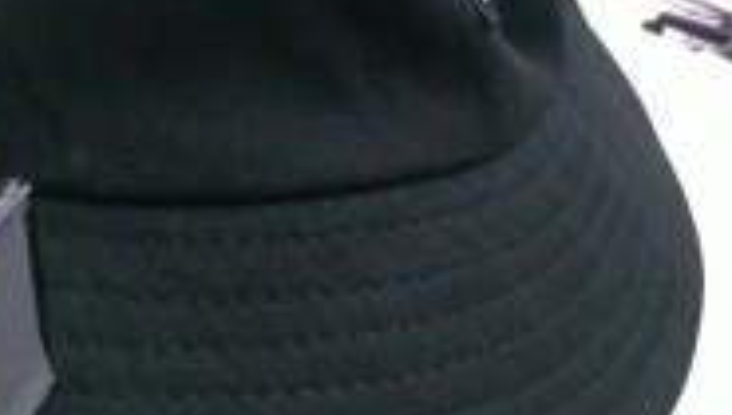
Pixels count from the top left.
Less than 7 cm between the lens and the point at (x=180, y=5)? no
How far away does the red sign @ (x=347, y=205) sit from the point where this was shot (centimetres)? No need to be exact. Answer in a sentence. I can't tell, because I don't see any red sign.
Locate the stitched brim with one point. (x=330, y=353)
